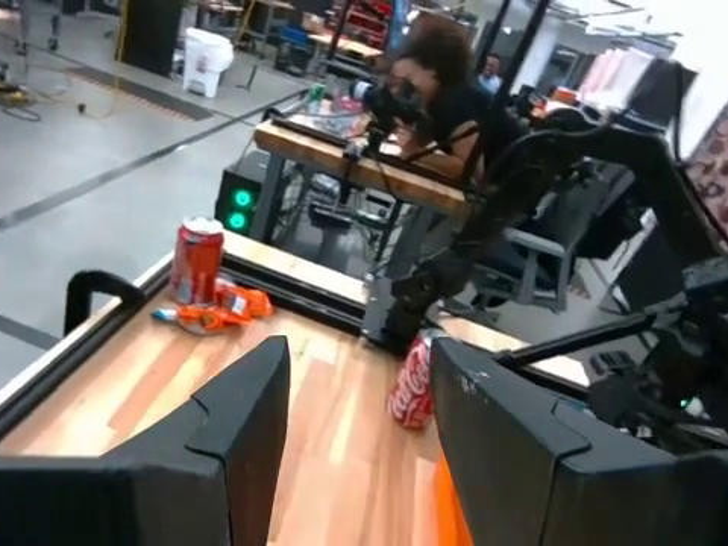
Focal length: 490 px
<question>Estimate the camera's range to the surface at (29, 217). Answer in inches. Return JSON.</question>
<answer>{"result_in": 88.9}</answer>
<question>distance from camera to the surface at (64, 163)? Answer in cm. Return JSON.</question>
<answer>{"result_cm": 288.1}</answer>
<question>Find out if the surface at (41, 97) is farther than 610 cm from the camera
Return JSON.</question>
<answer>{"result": false}</answer>
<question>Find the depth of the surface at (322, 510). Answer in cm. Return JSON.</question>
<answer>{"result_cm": 49.7}</answer>
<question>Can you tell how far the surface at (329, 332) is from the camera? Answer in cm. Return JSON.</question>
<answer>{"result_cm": 77.0}</answer>
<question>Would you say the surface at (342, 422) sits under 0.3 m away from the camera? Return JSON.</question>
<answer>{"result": false}</answer>
